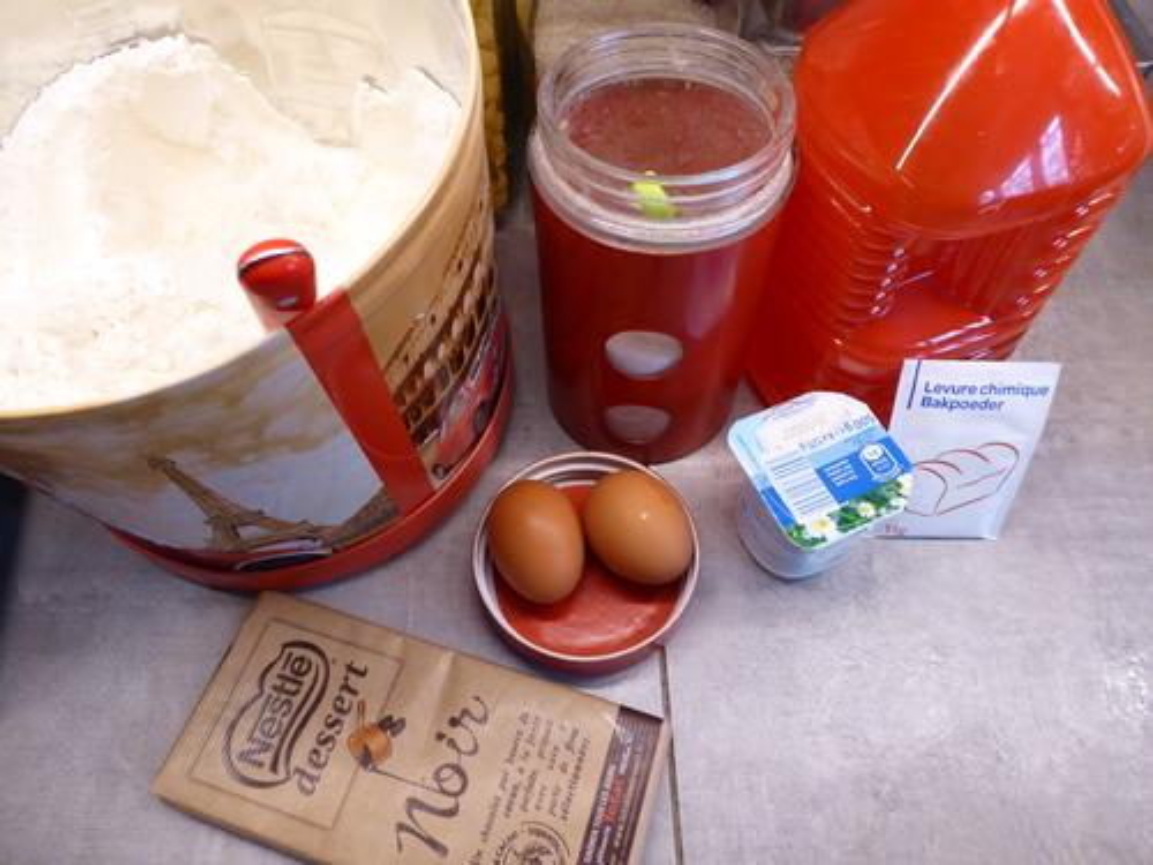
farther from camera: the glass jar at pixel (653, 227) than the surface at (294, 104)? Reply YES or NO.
NO
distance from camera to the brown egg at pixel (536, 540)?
about 50.0 cm
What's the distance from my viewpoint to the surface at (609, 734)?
about 49.4 cm
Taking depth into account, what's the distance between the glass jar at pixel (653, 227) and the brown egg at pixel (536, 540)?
about 14.0 cm
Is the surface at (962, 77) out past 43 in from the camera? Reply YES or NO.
NO
